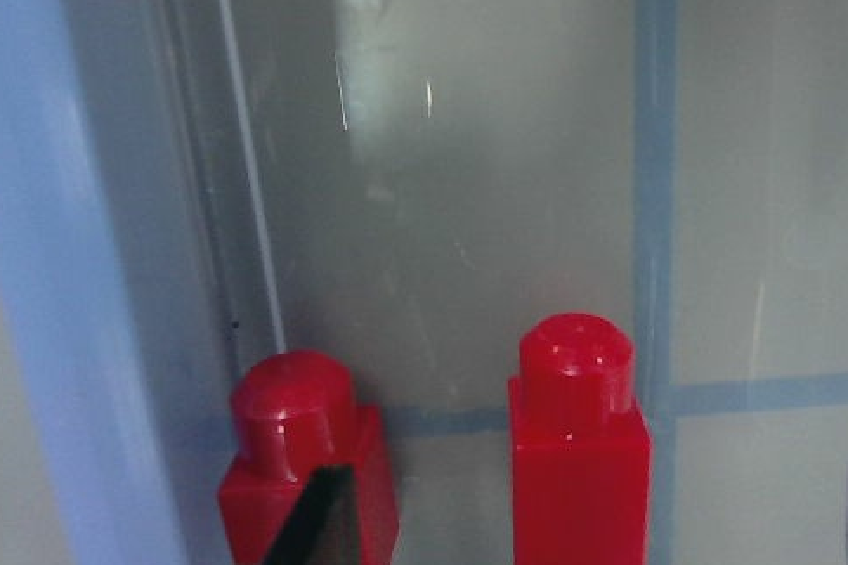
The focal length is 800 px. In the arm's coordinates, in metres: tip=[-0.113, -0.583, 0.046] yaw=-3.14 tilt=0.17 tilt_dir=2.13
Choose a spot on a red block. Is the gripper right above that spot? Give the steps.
Red block: pixel (583, 448)
Going straight down, the gripper lands at: (584, 431)
Gap right in the picture ~ -0.001 m
Gap up in the picture ~ -0.003 m
Picture right, in the arm's axes = (cos(yaw), sin(yaw)) = (cos(-3.14), sin(-3.14)) = (-1.000, -0.002)
Picture up, in the arm's axes = (-sin(yaw), cos(yaw)) = (0.002, -1.000)
Move = gap right * picture right + gap up * picture up = -0.001 * (-1.000, -0.002) + (-0.003) * (0.002, -1.000) = (0.001, 0.003) m
Goal = tip + move = (-0.113, -0.583) + (0.001, 0.003) = (-0.112, -0.580) m
Distance to move = sqrt(0.001**2 + 0.003**2) = 0.003 m
Lined up (within 0.02 m)? 0.003 < 0.02, so yes
